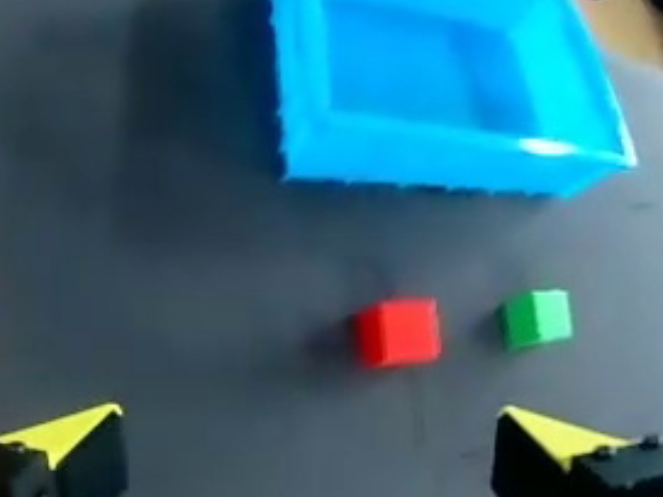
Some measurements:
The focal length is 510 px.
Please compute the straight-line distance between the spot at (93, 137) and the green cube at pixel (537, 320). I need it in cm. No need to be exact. Roughly 27 centimeters.
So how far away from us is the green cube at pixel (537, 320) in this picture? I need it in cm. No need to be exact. Roughly 28 centimeters.
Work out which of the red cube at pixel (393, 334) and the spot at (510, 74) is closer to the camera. The red cube at pixel (393, 334).
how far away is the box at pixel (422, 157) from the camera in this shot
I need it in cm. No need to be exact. Roughly 26 centimeters.
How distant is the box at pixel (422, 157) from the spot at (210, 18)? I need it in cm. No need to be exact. Roughly 17 centimeters.
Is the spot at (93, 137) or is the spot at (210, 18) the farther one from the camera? The spot at (210, 18).
